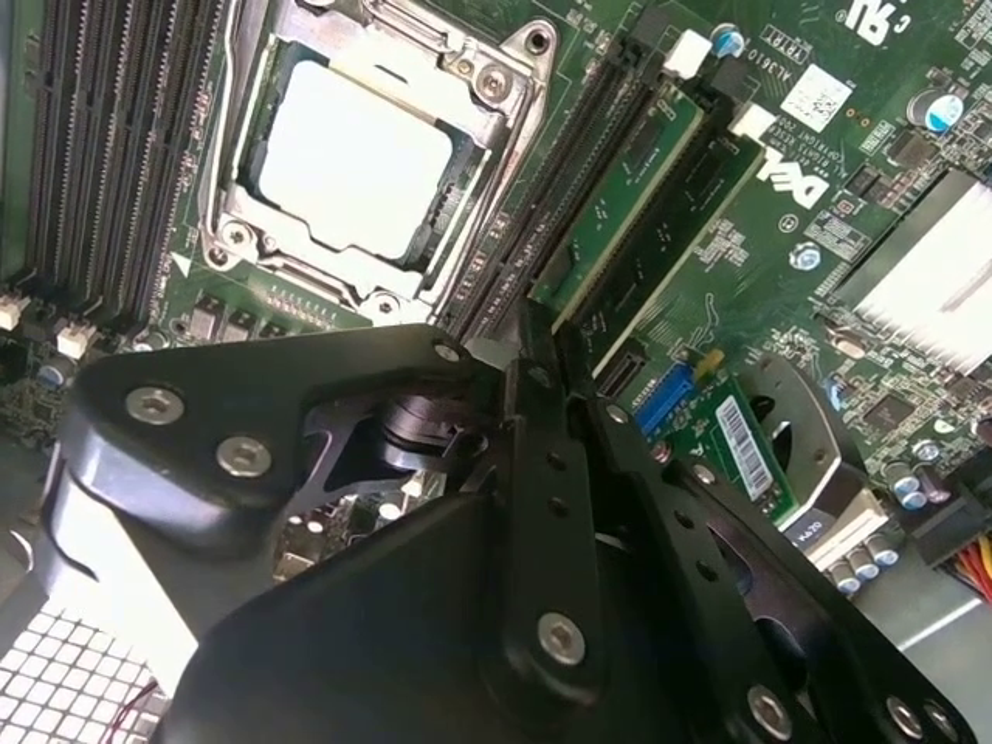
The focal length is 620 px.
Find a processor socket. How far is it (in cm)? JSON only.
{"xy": [363, 146], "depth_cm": 15.6}
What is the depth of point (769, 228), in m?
0.168
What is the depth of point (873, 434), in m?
0.203
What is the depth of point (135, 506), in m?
0.069
